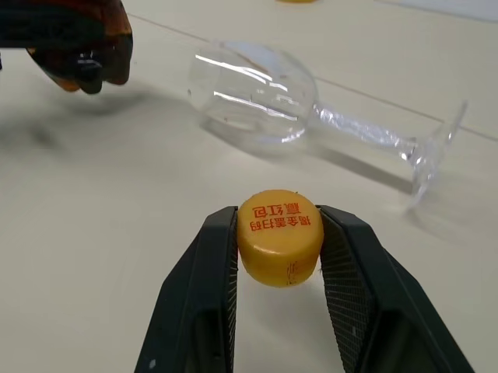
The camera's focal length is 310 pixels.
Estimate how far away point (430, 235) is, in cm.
18.5
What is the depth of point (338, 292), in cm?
7.6
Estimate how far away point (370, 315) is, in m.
0.060
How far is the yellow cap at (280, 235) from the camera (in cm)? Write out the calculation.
Real span ≈ 2.9 cm
Endpoints: (280, 189), (280, 286)
Span in the image = 286 − 189 = 97 px
Depth = focal length × real span / span in the image = 310 × 2.9 / 97 = 9.3 cm
